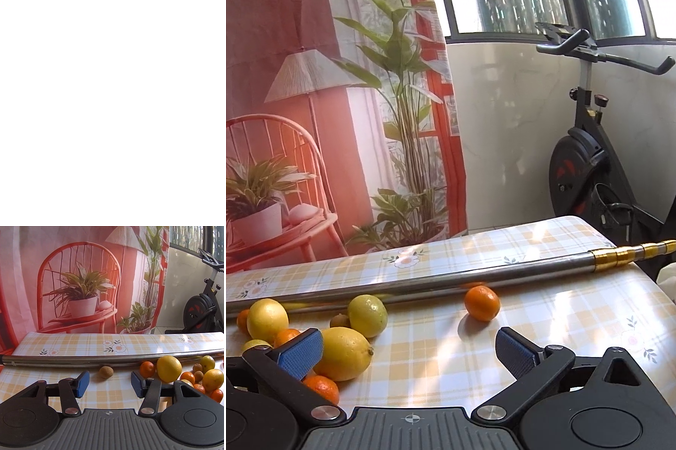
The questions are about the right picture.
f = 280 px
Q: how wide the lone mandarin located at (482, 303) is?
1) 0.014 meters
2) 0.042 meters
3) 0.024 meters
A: 2
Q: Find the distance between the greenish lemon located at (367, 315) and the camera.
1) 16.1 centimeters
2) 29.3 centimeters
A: 2
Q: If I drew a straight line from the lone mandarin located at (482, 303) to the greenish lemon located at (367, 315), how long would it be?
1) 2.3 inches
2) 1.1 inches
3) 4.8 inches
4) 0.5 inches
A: 3
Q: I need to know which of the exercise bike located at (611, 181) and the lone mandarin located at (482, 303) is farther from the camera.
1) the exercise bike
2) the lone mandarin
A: 1
